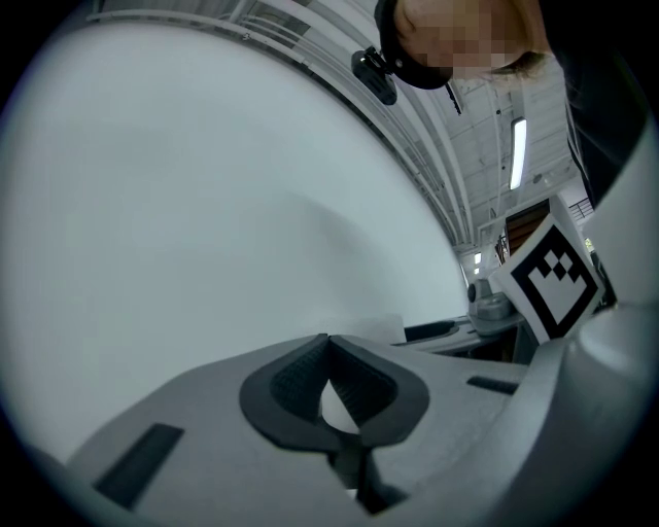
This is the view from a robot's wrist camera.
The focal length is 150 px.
Which object, the point at (456,199) or the point at (239,306), has more distance to the camera?
Answer: the point at (456,199)
Which of the point at (215,356) or the point at (379,179) is the shorter distance from the camera?
Answer: the point at (215,356)
Depth to the point at (202,283), please. Give it in cm.
Answer: 11.6 cm
Quick one: the point at (209,227) nearer the lens than the point at (198,308)?
Answer: no
Between the point at (202,283) and the point at (215,356), how far is it (cm)?
Answer: 6.5 cm
